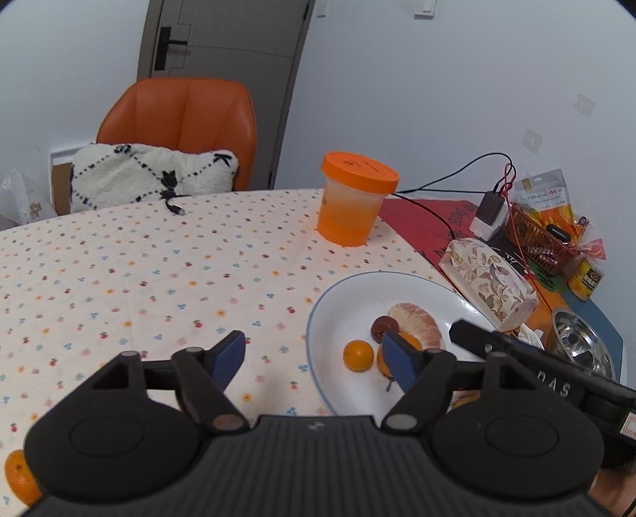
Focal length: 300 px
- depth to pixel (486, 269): 332 mm.
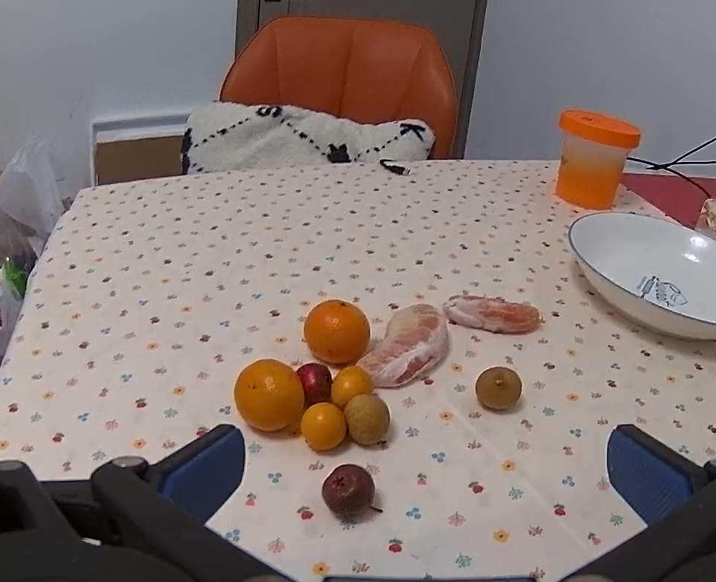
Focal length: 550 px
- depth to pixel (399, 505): 259 mm.
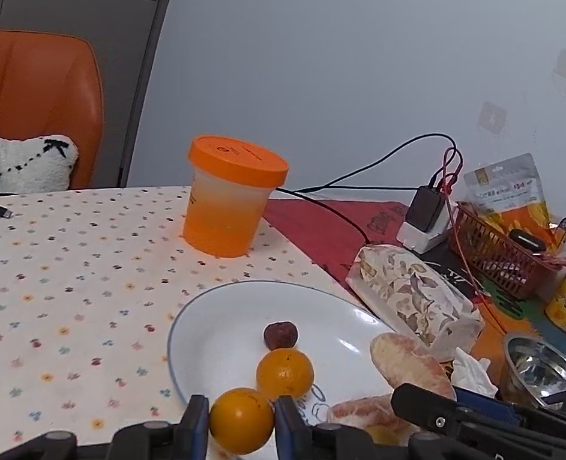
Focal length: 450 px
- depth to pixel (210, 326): 308 mm.
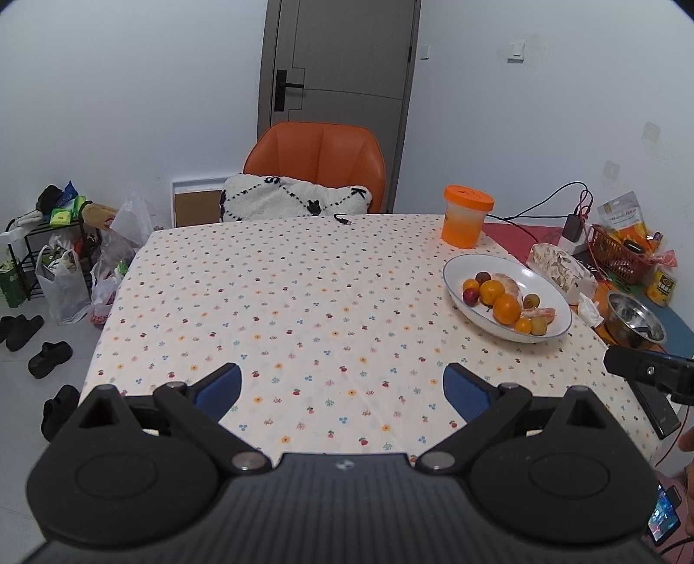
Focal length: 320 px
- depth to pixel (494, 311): 401 mm.
